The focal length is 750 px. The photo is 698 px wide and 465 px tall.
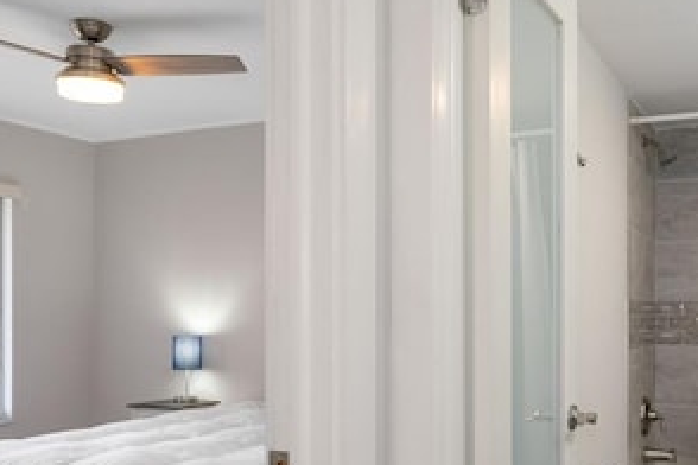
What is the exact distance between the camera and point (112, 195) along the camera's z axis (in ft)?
20.0

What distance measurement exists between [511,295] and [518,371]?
0.63 feet

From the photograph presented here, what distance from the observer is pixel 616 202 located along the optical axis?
3281 millimetres

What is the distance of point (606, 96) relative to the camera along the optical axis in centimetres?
323

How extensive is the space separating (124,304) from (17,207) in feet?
3.22

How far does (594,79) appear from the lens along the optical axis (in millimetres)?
3062

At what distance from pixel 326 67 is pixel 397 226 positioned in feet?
0.99

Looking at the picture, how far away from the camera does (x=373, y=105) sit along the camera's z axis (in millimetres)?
1340

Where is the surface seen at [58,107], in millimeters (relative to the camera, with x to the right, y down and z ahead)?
(-1849, -778, 5295)

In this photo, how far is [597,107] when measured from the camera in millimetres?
3074

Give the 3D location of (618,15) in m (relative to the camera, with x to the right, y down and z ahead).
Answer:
(1.01, -0.80, 2.78)

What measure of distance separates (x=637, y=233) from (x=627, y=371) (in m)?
0.72

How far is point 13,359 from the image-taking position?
17.8ft

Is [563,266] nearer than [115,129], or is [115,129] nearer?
[563,266]

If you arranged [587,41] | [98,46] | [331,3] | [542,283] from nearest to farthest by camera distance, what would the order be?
[331,3]
[542,283]
[587,41]
[98,46]

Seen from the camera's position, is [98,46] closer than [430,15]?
No

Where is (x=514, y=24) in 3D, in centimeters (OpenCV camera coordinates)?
(39, -48, 176)

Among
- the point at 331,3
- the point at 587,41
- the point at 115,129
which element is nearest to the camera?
the point at 331,3

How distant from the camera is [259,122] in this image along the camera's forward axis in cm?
550

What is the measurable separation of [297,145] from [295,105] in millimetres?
66

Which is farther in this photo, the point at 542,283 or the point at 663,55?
the point at 663,55

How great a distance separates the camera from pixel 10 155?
5.60 m

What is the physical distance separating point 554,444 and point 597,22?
68.7 inches
